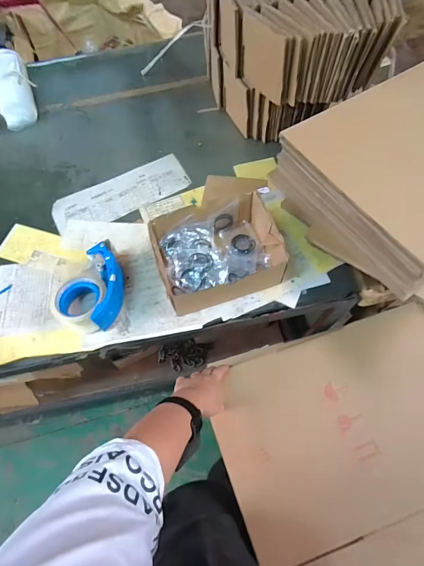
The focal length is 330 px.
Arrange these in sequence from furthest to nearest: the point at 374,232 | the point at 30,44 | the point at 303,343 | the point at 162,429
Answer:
the point at 30,44 > the point at 303,343 > the point at 374,232 > the point at 162,429

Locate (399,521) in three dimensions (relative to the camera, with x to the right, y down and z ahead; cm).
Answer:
(32.2, 40.9, 55.2)

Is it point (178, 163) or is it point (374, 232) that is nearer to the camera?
point (374, 232)

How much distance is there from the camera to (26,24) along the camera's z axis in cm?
112.5

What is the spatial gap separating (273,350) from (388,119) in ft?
1.618

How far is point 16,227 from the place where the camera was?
659 mm

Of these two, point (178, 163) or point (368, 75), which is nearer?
point (368, 75)

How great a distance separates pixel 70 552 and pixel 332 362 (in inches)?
22.15

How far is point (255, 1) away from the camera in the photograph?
1.848ft

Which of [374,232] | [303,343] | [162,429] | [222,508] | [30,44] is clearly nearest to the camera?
[162,429]

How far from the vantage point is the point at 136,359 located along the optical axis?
91.6cm

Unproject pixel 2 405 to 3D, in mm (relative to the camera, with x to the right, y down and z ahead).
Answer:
(-600, 349, 893)

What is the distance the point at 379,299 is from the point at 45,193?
2.306ft

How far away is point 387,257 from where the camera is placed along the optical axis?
51.6cm

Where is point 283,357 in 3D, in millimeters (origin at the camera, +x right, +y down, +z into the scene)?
(143, 151, 654)

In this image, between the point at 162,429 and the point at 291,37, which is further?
the point at 291,37

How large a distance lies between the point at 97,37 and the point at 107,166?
0.840 metres

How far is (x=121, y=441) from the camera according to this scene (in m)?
0.321

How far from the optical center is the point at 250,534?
0.526 meters

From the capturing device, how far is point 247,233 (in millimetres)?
630

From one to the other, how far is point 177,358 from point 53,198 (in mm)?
529

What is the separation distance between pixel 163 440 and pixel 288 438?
0.298 meters

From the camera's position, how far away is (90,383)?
3.020 ft
